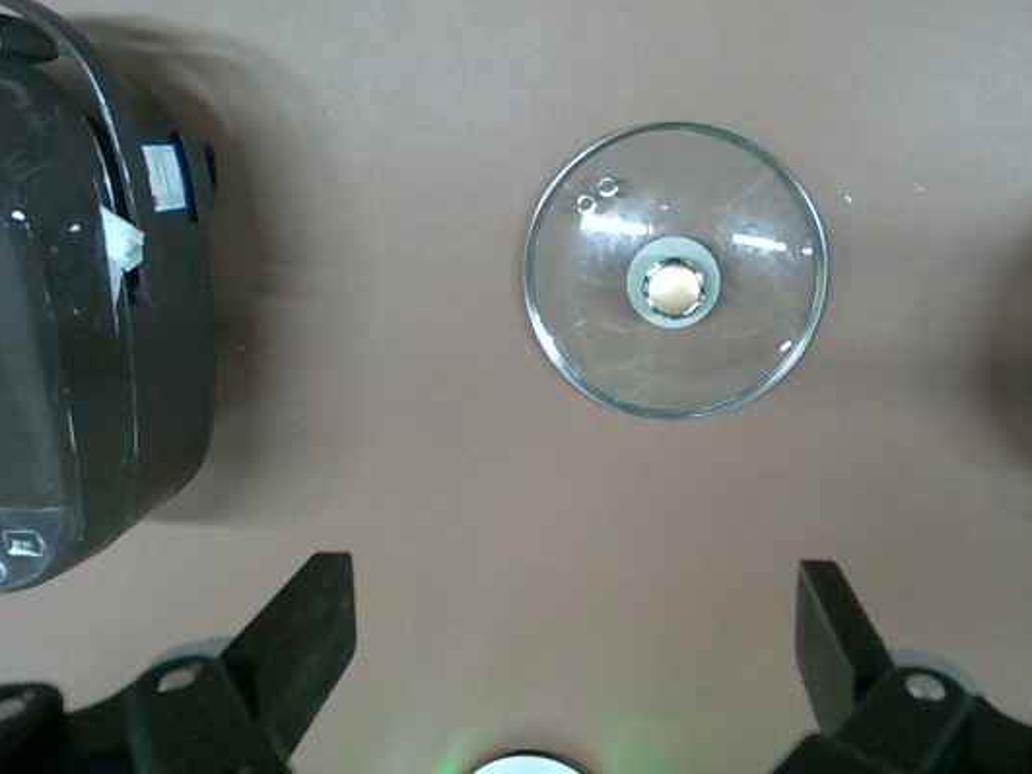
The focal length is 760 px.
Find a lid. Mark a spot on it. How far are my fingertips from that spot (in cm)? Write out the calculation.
Where the fingertips would meet: pixel (576, 600), depth: about 16.4 cm
Lid: pixel (677, 253), depth: about 56.3 cm
Ahead = object depth - fingertip depth = 56.3 - 16.4 = 39.9 cm
Right of the fingertips: about 5.0 cm
Down from the fingertips: about -10.8 cm
Total distance = sqrt(ahead^2 + right^2 + down^2) = sqrt(39.9^2 + 5.0^2 + (-10.8)^2) = 41.6 cm
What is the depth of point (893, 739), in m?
0.092
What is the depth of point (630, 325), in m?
0.614
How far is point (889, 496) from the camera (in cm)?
63.9
